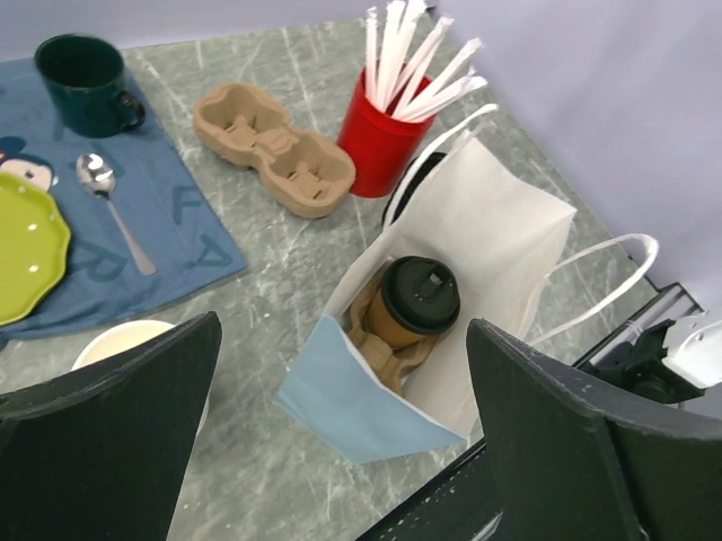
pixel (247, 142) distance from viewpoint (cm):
59
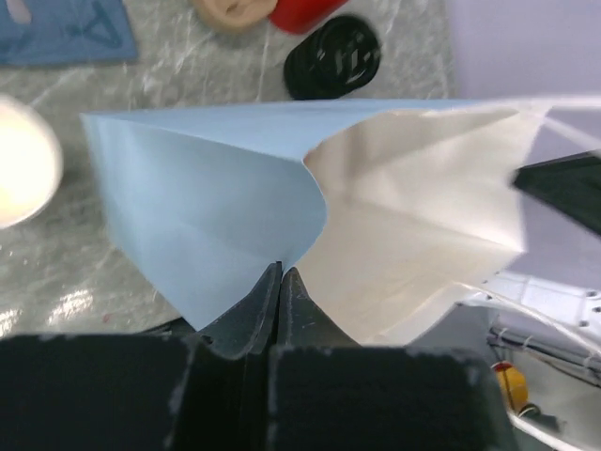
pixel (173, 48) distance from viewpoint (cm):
45
